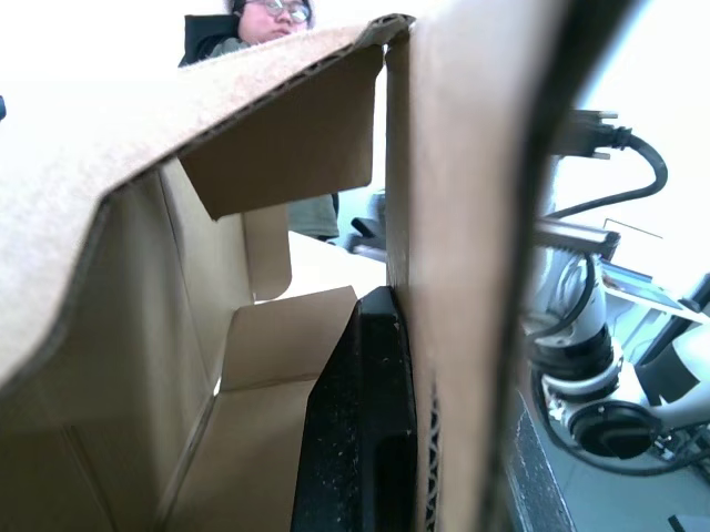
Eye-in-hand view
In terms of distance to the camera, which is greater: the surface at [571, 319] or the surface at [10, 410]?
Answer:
the surface at [571, 319]
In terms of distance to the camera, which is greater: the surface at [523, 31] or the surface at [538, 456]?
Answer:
the surface at [538, 456]
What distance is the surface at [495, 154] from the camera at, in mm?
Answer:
45 millimetres
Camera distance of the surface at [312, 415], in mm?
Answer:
63 millimetres
